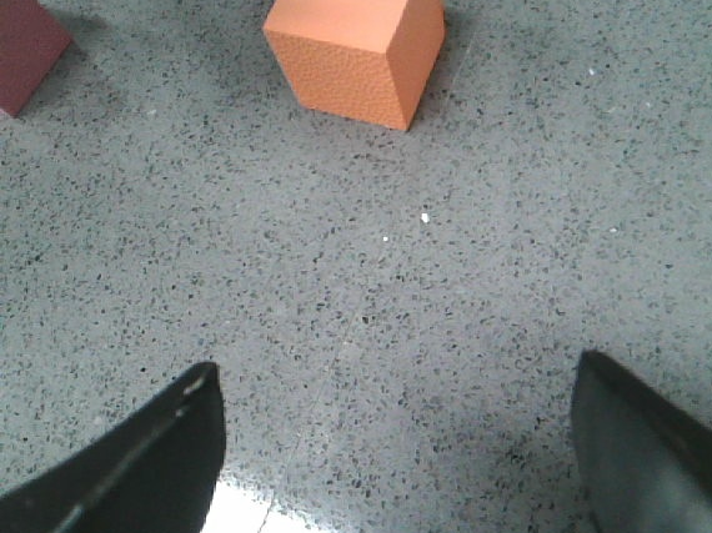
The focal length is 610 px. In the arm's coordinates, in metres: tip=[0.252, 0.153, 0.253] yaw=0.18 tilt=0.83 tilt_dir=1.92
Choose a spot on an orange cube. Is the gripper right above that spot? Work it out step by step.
Orange cube: at (360, 30)
Spot straight below the gripper: (478, 474)
Error right in the image: about -0.032 m
Error up in the image: about 0.171 m
Image right, in the arm's axes = (cos(yaw), sin(yaw)) = (cos(0.18), sin(0.18)) = (0.984, 0.179)
Image up, in the arm's axes = (-sin(yaw), cos(yaw)) = (-0.179, 0.984)
Move = error right * image right + error up * image up = -0.032 * (0.984, 0.179) + 0.171 * (-0.179, 0.984) = (-0.062, 0.163) m
New position = tip + move = (0.252, 0.153) + (-0.062, 0.163) = (0.190, 0.316) m
Distance to move = sqrt((-0.062)^2 + 0.163^2) = 0.174 m
Lined up (within 0.02 m)? 0.174 >= 0.02, so no
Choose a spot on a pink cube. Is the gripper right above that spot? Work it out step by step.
Pink cube: at (25, 39)
Spot straight below the gripper: (478, 474)
Error right in the image: about -0.229 m
Error up in the image: about 0.227 m
Image right, in the arm's axes = (cos(yaw), sin(yaw)) = (cos(0.18), sin(0.18)) = (0.984, 0.179)
Image up, in the arm's axes = (-sin(yaw), cos(yaw)) = (-0.179, 0.984)
Move = error right * image right + error up * image up = -0.229 * (0.984, 0.179) + 0.227 * (-0.179, 0.984) = (-0.266, 0.182) m
New position = tip + move = (0.252, 0.153) + (-0.266, 0.182) = (-0.014, 0.335) m
Distance to move = sqrt((-0.266)^2 + 0.182^2) = 0.322 m
Lined up (within 0.02 m)? 0.322 >= 0.02, so no
